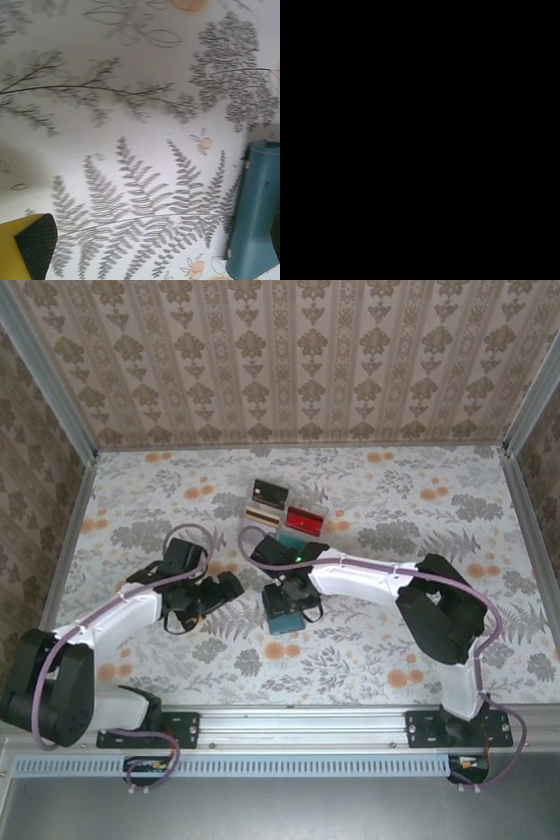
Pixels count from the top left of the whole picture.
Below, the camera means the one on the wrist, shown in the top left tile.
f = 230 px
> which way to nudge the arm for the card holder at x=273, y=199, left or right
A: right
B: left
A
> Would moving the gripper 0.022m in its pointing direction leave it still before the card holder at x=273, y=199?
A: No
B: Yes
B
